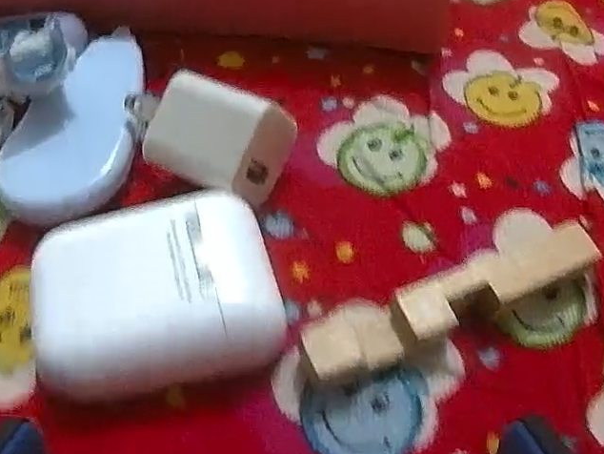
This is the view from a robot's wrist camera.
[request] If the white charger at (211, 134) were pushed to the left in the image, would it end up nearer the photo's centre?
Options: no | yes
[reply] no
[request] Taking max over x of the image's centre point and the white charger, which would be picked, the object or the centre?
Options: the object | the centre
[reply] the centre
